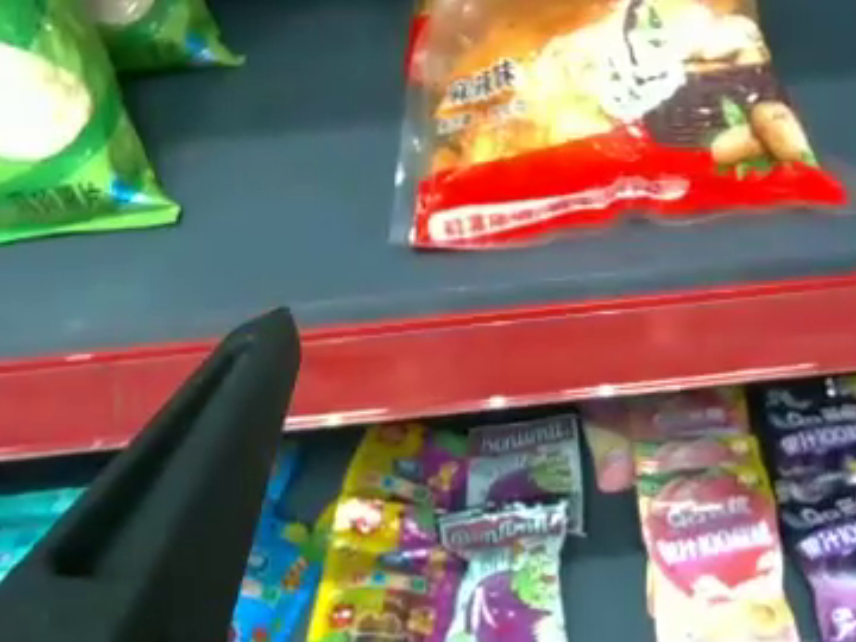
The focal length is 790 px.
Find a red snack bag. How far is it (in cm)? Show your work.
Position in the image: (609, 77)
Endpoints: (407, 91), (781, 91)
Size in pixels = 781 − 407 = 374 px
Real size ≈ 14.7 cm
Distance from the camera = focal length × real size / size in pixels = 790 × 14.7 / 374 = 31.1 cm
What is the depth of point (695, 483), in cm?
64.7
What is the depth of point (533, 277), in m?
0.30
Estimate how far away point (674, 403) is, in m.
0.73
